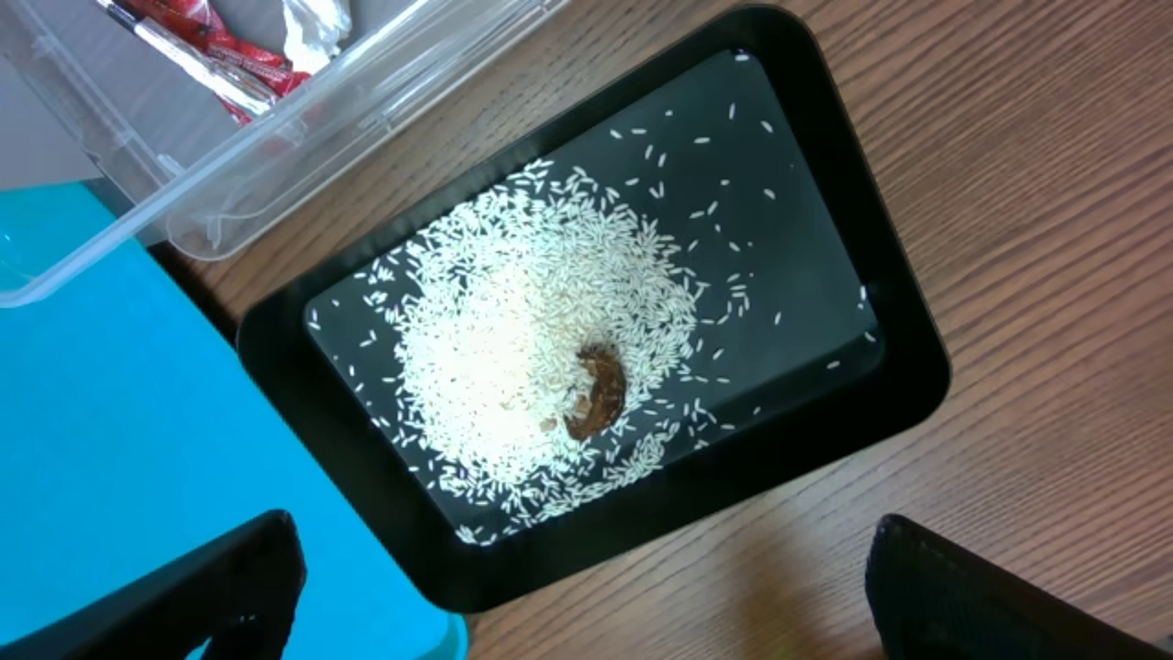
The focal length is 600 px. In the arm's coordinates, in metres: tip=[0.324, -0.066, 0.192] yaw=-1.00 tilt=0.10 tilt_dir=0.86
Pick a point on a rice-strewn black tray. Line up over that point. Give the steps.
Rice-strewn black tray: at (833, 365)
Where the gripper would land: (596, 267)
Error right in the picture ≈ 0.117 m
Error up in the picture ≈ -0.048 m
Picture right, in the arm's axes = (cos(yaw), sin(yaw)) = (cos(-1.00), sin(-1.00)) = (0.540, -0.841)
Picture up, in the arm's axes = (-sin(yaw), cos(yaw)) = (0.841, 0.540)
Move = error right × picture right + error up × picture up = 0.117 × (0.540, -0.841) + (-0.048) × (0.841, 0.540) = (0.023, -0.124) m
New position = tip + move = (0.324, -0.066) + (0.023, -0.124) = (0.347, -0.190) m
Length of the move = √(0.023² + (-0.124)²) = 0.126 m
Lined up to begin with (within 0.02 m)? 0.126 ≥ 0.02, so no
